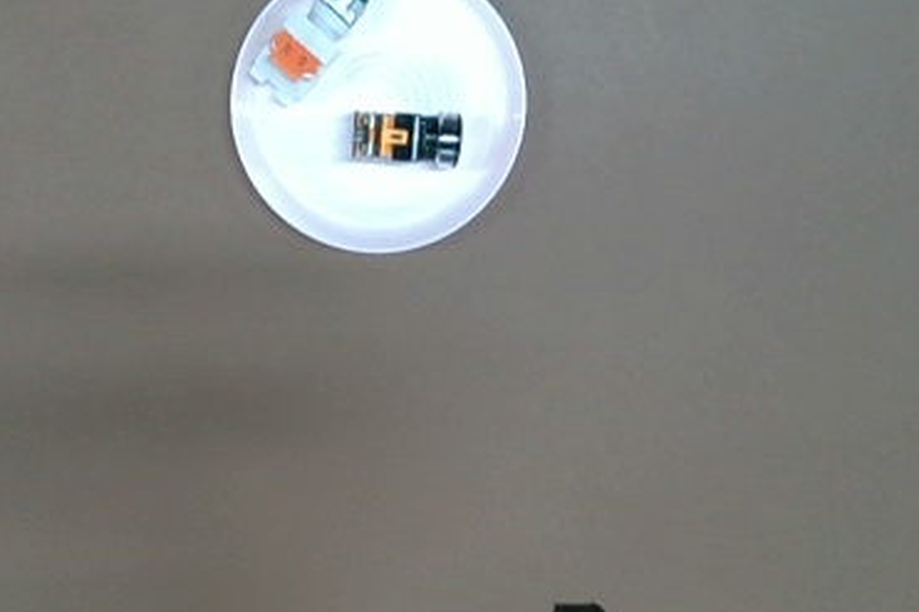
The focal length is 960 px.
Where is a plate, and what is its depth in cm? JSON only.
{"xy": [429, 50], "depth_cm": 60.0}
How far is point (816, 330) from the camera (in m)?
0.622
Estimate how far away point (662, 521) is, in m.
0.648
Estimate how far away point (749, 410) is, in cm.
63.2
